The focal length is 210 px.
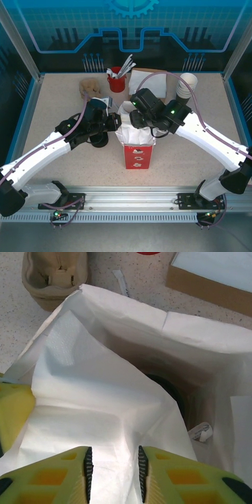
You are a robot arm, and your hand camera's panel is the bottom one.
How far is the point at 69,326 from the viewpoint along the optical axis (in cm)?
13.3

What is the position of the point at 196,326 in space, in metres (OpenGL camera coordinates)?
(0.039, 0.029, -0.117)

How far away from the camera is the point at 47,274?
362 millimetres

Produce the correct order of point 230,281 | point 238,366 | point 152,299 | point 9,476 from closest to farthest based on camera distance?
1. point 9,476
2. point 238,366
3. point 230,281
4. point 152,299

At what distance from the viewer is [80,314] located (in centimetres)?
13.8

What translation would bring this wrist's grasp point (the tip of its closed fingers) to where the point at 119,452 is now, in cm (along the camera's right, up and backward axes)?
(0.1, -1.2, -3.8)

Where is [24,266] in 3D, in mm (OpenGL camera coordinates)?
(-165, 181, -322)

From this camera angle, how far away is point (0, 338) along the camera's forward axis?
411 millimetres

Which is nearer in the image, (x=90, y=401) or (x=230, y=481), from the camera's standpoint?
(x=230, y=481)

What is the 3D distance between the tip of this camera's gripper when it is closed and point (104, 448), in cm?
4.0

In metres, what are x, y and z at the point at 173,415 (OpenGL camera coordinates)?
(0.031, -0.025, -0.135)

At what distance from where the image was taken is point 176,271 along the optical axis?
35.5cm

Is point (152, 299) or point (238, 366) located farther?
point (152, 299)

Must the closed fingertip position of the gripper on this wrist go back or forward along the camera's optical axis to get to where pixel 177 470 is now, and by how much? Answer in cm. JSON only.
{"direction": "back", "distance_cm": 2.2}

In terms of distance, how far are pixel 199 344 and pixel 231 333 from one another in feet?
0.065

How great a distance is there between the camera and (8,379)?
0.408 ft

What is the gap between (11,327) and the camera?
1.357 feet

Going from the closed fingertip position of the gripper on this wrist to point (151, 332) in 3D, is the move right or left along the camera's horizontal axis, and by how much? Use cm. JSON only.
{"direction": "right", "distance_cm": 2.2}

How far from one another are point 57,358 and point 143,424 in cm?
6.9

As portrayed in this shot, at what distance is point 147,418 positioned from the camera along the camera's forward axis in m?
0.132

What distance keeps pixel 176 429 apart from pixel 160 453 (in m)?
0.056

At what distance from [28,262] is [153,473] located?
0.377 metres

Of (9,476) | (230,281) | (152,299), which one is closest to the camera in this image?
(9,476)

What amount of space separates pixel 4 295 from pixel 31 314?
0.086 m

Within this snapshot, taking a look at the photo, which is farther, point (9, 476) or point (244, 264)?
point (244, 264)

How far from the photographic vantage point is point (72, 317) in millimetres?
134

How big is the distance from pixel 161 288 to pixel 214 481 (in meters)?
0.399
